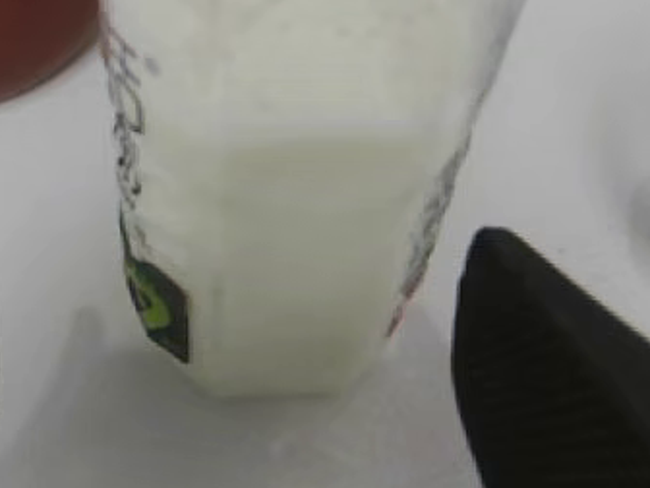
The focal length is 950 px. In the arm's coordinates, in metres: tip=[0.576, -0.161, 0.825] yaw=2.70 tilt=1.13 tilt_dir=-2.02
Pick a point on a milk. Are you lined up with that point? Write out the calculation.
Milk: at (306, 103)
Going straight down, the gripper lands at: (219, 477)
Gap right in the image ≈ 0.008 m
Gap up in the image ≈ 0.011 m
Image right, in the arm's axes = (cos(yaw), sin(yaw)) = (cos(2.70), sin(2.70)) = (-0.904, 0.427)
Image up, in the arm's axes = (-sin(yaw), cos(yaw)) = (-0.427, -0.904)
Move = gap right * image right + gap up * image up = 0.008 * (-0.904, 0.427) + 0.011 * (-0.427, -0.904) = (-0.012, -0.007) m
Goal = tip + move = (0.576, -0.161) + (-0.012, -0.007) = (0.564, -0.168) m
Length of the move = sqrt((-0.012)^2 + (-0.007)^2) = 0.014 m
Lined up (within 0.02 m)? 0.014 < 0.02, so yes
